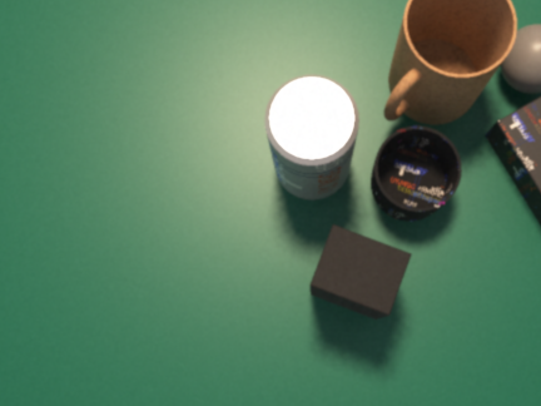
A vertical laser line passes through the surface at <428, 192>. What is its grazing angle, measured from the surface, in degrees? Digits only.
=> 90
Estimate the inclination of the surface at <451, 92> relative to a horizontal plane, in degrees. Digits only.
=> 90
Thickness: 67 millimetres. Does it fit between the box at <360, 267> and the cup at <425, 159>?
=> No
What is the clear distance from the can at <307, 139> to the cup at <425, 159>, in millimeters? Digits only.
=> 18
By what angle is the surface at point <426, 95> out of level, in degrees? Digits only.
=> 89
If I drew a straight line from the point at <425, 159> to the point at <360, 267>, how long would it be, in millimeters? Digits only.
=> 160
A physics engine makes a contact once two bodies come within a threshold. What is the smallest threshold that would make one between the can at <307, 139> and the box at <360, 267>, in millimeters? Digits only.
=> 40
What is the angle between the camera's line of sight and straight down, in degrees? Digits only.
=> 12
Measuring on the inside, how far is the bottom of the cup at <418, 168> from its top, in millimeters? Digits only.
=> 49
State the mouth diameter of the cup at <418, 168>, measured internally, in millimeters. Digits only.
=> 65
